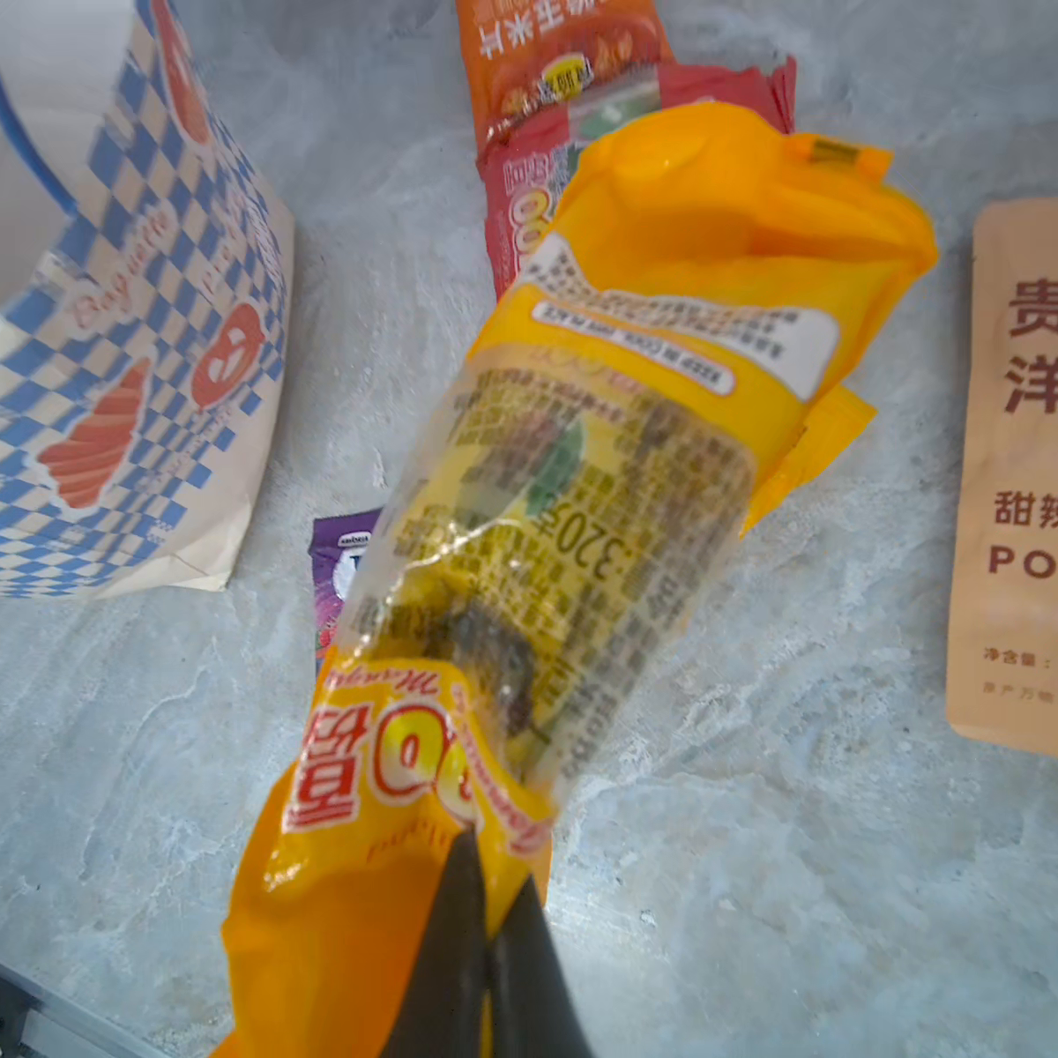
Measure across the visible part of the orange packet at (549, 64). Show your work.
True size ≈ 12.1 cm
Opposite edges: (468, 77), (668, 46)
Size in the image = √((668 − 468)² + (77 − 46)²) = 202 px
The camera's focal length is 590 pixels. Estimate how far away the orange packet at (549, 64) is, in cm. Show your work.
Distance = focal length × true size / size in the image = 590 × 12.1 / 202 = 35.3 cm
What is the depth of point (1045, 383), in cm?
28.4
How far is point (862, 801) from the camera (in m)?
0.311
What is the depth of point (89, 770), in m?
0.424
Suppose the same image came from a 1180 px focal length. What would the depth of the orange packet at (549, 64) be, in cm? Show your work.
Distance = focal length × true size / size in the image = 1180 × 12.1 / 202 = 70.7 cm
